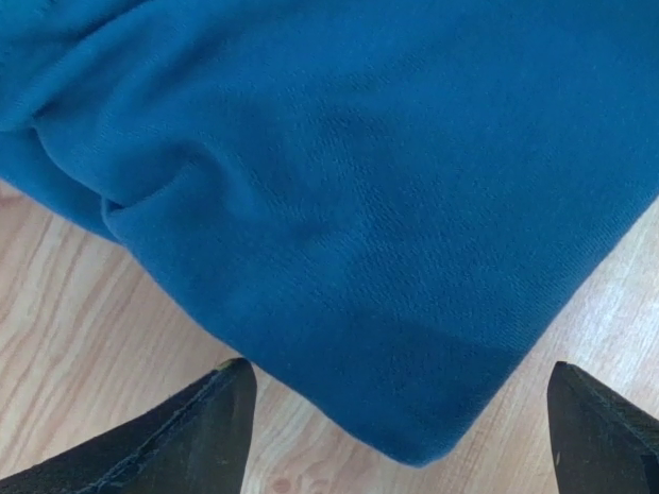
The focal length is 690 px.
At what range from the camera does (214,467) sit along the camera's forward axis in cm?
11.8

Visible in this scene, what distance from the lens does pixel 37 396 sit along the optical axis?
206 mm

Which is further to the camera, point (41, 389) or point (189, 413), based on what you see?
point (41, 389)

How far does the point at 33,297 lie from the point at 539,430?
0.15m

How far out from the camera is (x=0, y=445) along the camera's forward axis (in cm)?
21.2

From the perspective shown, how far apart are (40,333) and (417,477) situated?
0.376ft

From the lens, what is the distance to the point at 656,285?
175mm

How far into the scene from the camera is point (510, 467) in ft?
0.63

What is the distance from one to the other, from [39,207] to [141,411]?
2.47 inches

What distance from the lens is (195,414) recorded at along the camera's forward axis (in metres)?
0.11

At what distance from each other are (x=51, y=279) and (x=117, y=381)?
0.03 metres

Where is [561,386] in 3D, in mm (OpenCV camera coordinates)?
(46, 28, 132)

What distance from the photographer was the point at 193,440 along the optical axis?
106 millimetres

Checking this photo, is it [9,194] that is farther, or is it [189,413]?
[9,194]

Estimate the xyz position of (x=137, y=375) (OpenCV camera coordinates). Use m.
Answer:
(-0.054, 0.037, 0.201)

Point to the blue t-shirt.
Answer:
[355,132]

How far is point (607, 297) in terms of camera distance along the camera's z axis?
0.18 metres
